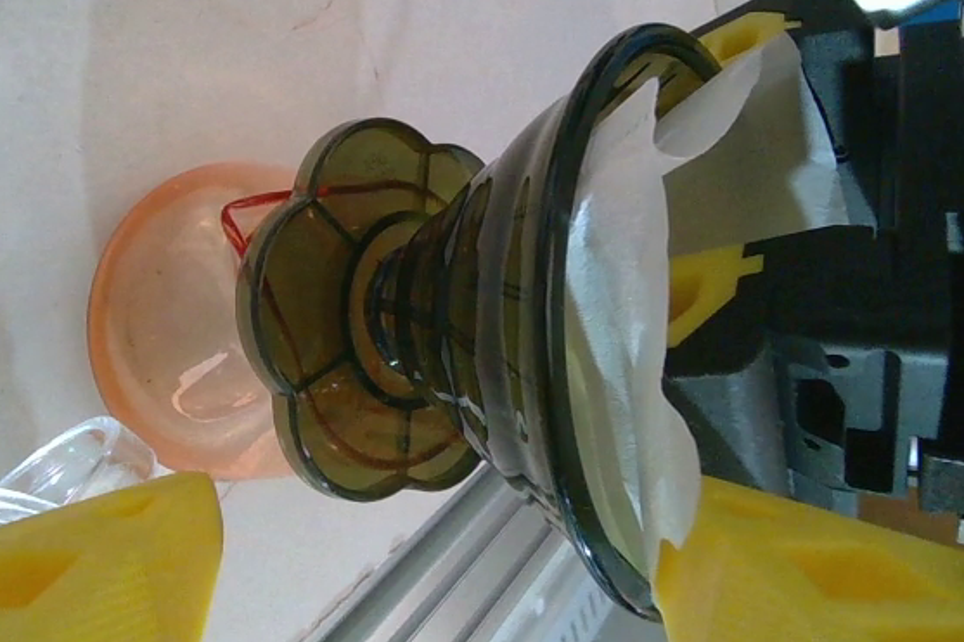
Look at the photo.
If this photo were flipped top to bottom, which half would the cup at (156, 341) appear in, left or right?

Left

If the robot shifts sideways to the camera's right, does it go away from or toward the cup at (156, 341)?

Away from

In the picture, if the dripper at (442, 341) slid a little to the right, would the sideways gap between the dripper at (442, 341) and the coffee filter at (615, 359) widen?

No

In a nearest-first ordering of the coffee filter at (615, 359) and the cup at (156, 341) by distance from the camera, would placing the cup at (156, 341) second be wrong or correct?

Correct

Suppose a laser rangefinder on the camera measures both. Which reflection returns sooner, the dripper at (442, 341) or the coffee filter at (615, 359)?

The coffee filter

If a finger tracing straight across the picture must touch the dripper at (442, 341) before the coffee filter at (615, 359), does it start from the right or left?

Left

